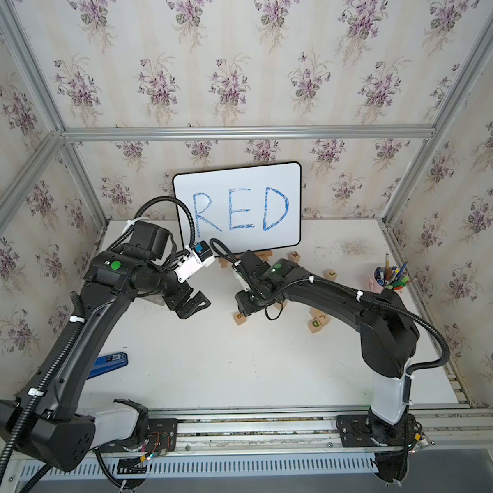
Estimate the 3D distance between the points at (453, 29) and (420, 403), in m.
0.986
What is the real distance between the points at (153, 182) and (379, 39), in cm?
82.8
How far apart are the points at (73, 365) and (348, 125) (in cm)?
99.2
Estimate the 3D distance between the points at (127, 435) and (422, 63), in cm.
119.0
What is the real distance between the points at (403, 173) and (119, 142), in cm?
102.1
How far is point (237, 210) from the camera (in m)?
0.993
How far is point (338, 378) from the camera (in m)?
0.840
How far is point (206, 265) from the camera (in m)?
0.635
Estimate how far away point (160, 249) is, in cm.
56.2
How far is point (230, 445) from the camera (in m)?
0.735
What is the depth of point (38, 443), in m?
0.357
